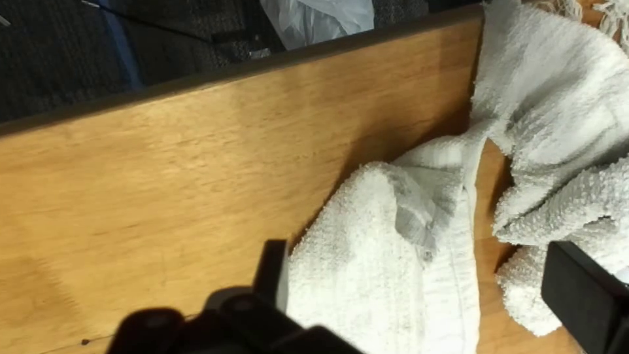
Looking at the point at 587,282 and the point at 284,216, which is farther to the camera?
the point at 284,216

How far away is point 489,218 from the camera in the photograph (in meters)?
0.30

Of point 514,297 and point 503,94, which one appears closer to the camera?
point 503,94

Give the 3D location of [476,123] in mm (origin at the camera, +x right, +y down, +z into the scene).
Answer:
(82, -27, 240)

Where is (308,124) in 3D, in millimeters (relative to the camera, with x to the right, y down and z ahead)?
(-3, -27, 251)

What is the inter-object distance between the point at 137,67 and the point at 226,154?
3.136ft

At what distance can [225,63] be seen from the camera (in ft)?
3.70

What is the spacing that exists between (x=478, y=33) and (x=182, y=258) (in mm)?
205

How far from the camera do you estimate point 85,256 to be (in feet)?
0.91

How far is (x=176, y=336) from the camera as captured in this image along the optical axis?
10.3 cm

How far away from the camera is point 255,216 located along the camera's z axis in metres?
0.28

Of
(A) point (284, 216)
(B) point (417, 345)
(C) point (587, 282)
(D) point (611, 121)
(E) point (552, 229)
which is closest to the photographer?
(C) point (587, 282)

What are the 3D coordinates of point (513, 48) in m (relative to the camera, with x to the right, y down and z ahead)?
(0.090, -0.058, 0.216)

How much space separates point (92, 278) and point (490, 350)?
0.30m

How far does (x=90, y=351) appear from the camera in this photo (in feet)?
1.04

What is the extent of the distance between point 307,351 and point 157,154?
18.3 cm

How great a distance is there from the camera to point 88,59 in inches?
42.94

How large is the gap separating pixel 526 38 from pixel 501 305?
214 millimetres

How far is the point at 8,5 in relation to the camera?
1.02 metres

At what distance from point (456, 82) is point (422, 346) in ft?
0.62

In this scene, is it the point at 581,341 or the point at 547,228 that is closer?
the point at 581,341

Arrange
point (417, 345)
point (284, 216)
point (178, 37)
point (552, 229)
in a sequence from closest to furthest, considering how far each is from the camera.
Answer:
point (552, 229), point (284, 216), point (417, 345), point (178, 37)

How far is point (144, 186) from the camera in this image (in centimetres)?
25.8
